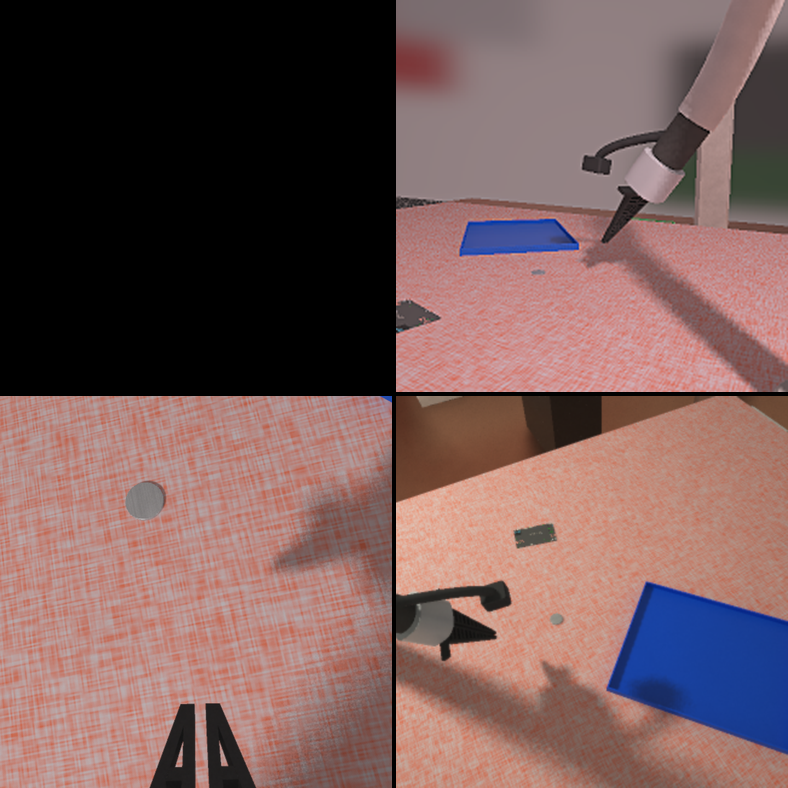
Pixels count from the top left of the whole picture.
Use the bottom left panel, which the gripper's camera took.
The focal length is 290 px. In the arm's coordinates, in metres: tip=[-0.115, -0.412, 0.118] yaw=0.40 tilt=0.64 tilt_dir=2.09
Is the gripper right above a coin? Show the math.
Coin: pixel (144, 500)
Going straight down, the gripper lands at: (208, 678)
Error right in the image ≈ -0.036 m
Error up in the image ≈ 0.103 m
Image right, in the arm's axes = (cos(yaw), sin(yaw)) = (cos(0.40), sin(0.40)) = (0.921, 0.389)
Image up, in the arm's axes = (-sin(yaw), cos(yaw)) = (-0.389, 0.921)
Move = error right * image right + error up * image up = -0.036 * (0.921, 0.389) + 0.103 * (-0.389, 0.921) = (-0.073, 0.081) m
New position = tip + move = (-0.115, -0.412) + (-0.073, 0.081) = (-0.188, -0.331) m
Distance to move = sqrt((-0.073)^2 + 0.081^2) = 0.109 m
Lined up (within 0.02 m)? 0.109 >= 0.02, so no
